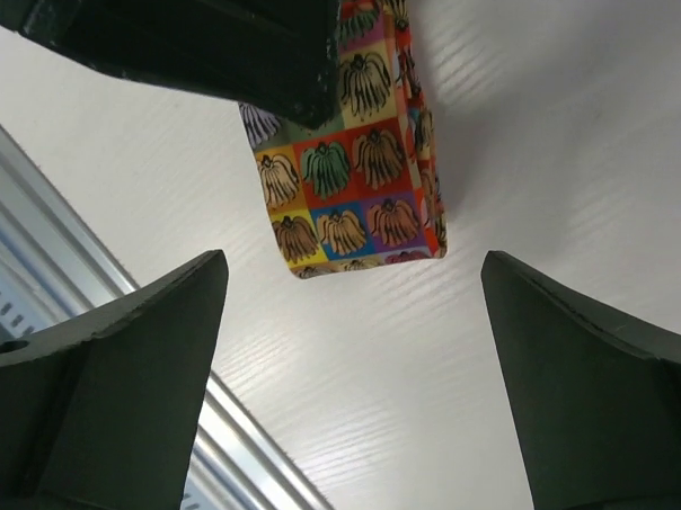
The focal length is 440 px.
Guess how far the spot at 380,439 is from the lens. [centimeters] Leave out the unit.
24.1
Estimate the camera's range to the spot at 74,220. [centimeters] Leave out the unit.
27.1
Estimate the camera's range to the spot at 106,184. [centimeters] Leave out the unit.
25.5
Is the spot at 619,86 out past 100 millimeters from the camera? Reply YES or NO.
YES
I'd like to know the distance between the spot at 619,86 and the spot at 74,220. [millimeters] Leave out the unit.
298
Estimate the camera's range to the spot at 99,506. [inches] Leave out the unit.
3.1
